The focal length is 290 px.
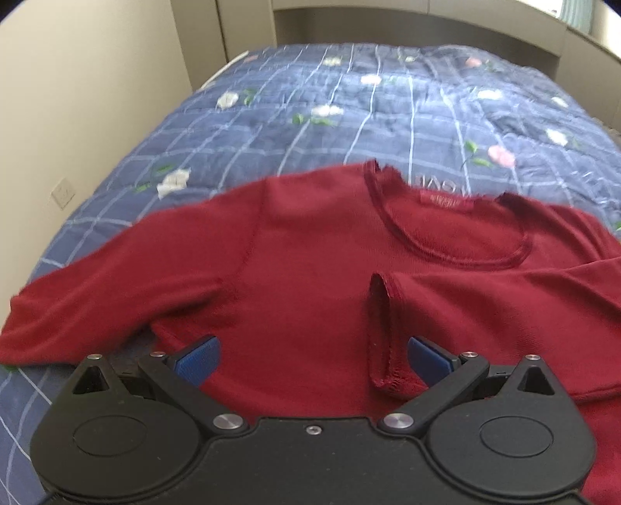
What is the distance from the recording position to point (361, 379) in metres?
0.165

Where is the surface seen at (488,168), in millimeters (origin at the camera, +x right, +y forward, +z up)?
(211, 293, 121)

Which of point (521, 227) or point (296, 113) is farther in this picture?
point (296, 113)

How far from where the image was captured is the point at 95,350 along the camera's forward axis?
0.169m

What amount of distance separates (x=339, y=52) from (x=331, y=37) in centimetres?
105.6

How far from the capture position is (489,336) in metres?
0.168

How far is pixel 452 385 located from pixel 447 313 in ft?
0.357

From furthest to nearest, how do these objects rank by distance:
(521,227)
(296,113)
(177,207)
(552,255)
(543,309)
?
1. (296,113)
2. (177,207)
3. (521,227)
4. (552,255)
5. (543,309)

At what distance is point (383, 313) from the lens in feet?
0.597

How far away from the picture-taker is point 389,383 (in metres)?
0.159

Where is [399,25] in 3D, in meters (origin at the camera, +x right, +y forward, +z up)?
(0.480, 1.150, 1.360)

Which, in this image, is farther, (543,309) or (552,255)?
(552,255)

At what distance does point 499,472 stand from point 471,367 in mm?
49

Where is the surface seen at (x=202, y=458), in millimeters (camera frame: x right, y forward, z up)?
(-23, 47, -39)

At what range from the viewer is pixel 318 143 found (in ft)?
1.061

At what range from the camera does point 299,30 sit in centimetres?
121.1

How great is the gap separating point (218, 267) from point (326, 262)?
0.266ft

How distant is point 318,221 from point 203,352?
14.9cm

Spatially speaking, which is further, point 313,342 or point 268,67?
point 268,67

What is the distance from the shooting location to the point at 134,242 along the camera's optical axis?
0.754ft

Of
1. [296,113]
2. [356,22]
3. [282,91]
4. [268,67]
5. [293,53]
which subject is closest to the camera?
[296,113]

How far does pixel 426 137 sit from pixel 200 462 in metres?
0.397

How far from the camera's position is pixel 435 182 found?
0.913 feet
